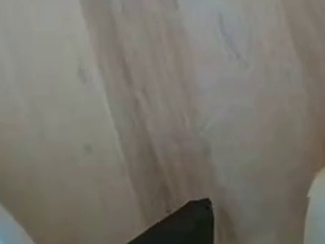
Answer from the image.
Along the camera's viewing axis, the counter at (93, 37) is 13.2 centimetres out.
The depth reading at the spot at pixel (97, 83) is 13.3 centimetres.
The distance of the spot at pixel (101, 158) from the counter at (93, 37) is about 3.3 centimetres.
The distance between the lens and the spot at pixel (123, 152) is 13.3 centimetres.
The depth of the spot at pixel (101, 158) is 13.5 centimetres.
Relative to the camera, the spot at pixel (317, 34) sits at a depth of 12.0 centimetres.
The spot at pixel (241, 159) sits 12.4 centimetres from the camera.
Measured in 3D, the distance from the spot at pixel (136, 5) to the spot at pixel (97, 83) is 2.4 centimetres.
